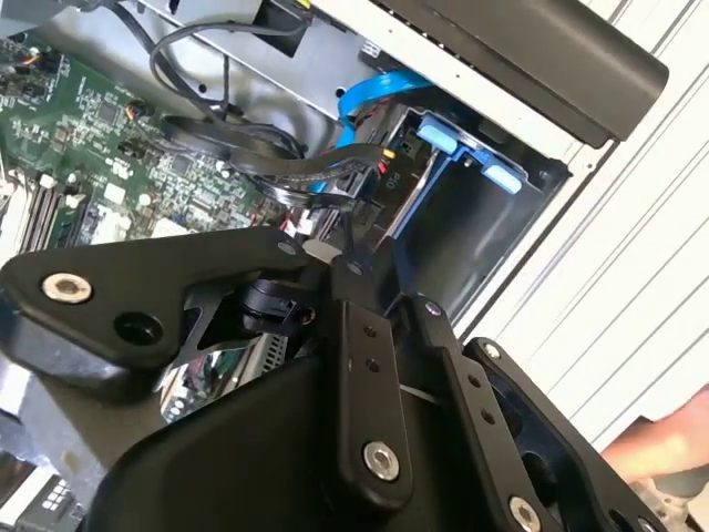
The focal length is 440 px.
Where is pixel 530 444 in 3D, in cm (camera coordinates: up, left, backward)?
(-4.3, -4.2, -10.4)

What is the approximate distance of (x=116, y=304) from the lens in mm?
75

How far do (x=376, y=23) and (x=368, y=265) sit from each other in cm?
8.4

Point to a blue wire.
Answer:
(371, 91)

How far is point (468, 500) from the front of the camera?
7.4cm

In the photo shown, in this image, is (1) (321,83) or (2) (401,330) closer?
(2) (401,330)

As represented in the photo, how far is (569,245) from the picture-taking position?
350 millimetres

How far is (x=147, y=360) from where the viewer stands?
7.0cm

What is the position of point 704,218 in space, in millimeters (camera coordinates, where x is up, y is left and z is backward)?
(35, -272, -336)

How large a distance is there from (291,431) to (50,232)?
32.7 centimetres

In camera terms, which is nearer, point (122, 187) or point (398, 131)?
point (398, 131)

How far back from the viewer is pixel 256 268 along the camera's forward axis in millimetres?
108

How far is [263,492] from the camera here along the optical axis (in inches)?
2.48

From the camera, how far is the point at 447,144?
0.573 feet

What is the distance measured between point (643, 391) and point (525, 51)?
1.248 feet

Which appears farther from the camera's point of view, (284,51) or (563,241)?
(563,241)

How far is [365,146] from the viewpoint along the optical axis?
17.7cm

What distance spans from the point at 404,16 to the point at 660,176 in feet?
0.91
